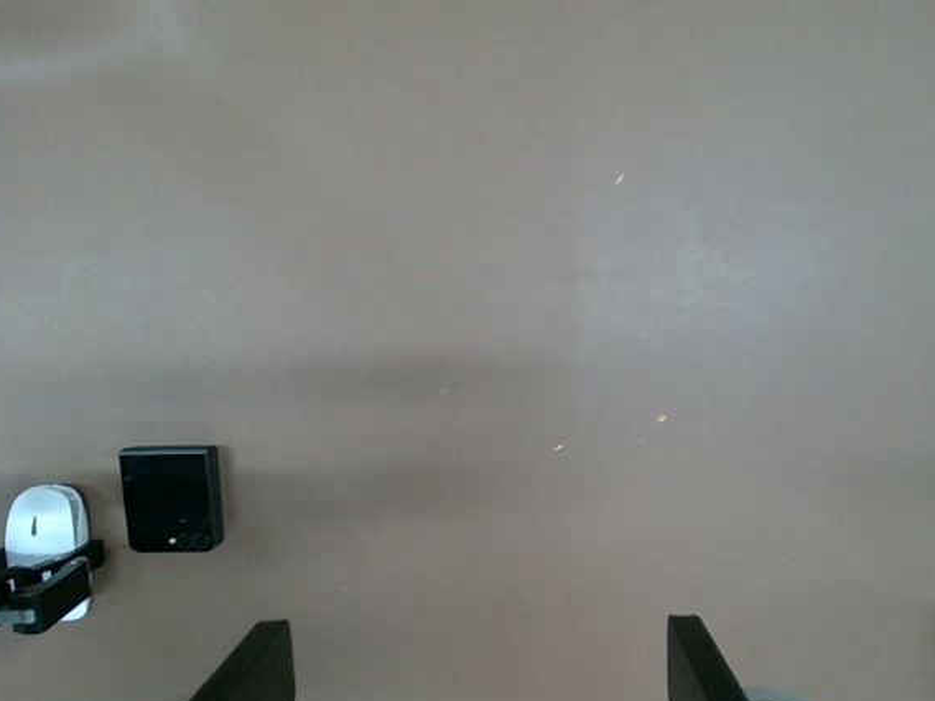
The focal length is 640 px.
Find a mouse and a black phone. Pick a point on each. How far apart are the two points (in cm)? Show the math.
Mouse: pixel (48, 525), depth ≈ 49.0 cm
Black phone: pixel (173, 494), depth ≈ 49.3 cm
Difference across the image ≈ 9.9 cm
Depth difference = 49.3 - 49.0 = 0.3 cm
Distance = √(difference across the image² + depth difference²) = √(9.9² + 0.3²) = 9.9 cm
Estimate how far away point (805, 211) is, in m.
0.462
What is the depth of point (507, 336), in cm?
48.3
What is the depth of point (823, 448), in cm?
48.3
